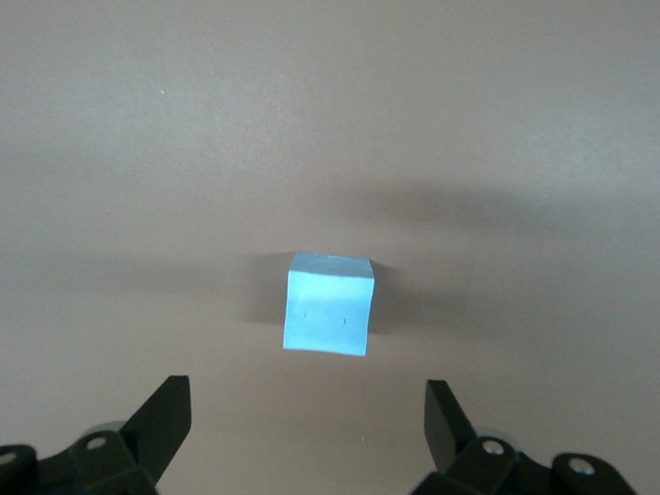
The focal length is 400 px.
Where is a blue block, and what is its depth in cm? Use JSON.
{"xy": [331, 288], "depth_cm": 28.7}
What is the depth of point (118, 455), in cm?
9.9
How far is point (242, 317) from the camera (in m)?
0.350
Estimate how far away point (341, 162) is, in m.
0.320
